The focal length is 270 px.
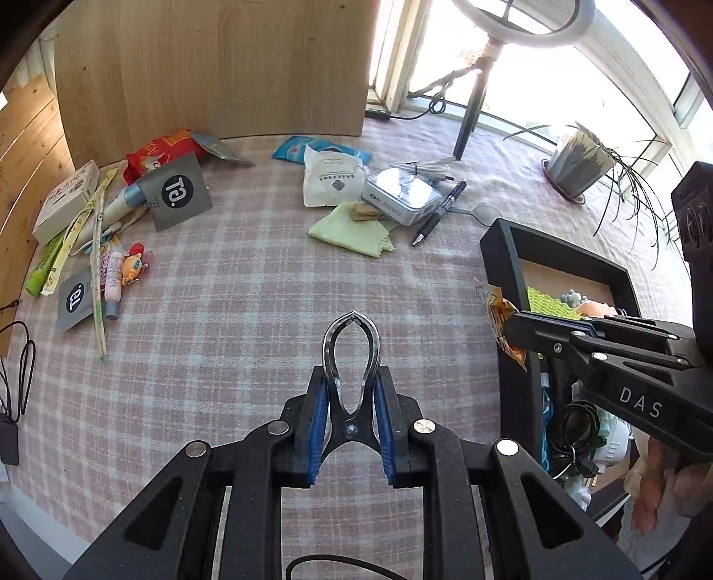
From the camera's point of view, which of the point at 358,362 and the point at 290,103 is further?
the point at 290,103

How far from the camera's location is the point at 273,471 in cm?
6.0

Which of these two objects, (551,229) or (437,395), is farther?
(551,229)

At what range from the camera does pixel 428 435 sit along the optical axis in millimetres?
71

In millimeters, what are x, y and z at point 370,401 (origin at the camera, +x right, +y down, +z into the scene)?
(7, 39, 105)

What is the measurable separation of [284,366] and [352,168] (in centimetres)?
24.2

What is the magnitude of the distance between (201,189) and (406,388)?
1.027ft

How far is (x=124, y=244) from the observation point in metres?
0.245

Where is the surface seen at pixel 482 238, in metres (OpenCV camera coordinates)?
(0.158, -0.078, 0.302)

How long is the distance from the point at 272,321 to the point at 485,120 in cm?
63.3

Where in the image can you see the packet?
[501, 319]

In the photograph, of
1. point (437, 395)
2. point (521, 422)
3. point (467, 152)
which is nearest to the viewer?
point (521, 422)

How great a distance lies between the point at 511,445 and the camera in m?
0.062

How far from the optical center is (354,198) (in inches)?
12.00

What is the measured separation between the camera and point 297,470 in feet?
0.204

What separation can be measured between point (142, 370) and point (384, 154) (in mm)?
409

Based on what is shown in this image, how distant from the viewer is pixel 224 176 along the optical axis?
0.304 meters

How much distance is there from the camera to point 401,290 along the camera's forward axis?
0.878ft
